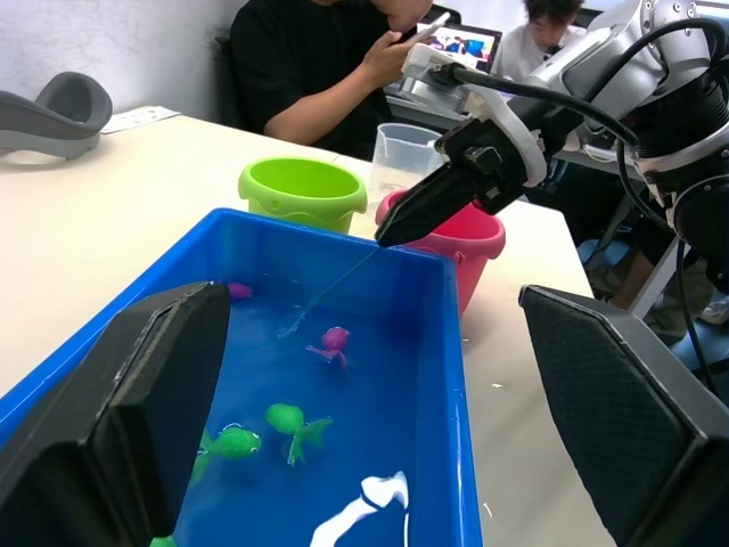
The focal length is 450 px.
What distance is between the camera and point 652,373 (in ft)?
0.20

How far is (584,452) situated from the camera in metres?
0.08

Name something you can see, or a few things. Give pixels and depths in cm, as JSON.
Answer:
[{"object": "cup", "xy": [402, 156], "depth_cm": 57.4}]

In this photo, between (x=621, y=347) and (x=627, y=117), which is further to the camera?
(x=627, y=117)

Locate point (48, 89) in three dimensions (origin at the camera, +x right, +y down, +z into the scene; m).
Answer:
(-0.480, -0.281, 0.689)

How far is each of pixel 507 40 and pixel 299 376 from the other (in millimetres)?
1387

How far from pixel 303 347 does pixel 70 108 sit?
2.074 feet

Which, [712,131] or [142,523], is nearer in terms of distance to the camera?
[142,523]

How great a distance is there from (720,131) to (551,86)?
0.13 meters

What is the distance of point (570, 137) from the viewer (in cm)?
29.1

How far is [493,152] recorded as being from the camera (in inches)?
10.68

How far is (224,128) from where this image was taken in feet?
2.86

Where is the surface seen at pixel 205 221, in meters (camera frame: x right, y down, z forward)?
(-0.119, -0.039, 0.346)

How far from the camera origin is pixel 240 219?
0.36 metres

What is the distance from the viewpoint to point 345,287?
0.36m

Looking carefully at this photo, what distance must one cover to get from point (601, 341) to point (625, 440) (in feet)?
0.05

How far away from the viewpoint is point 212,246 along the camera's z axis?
353mm
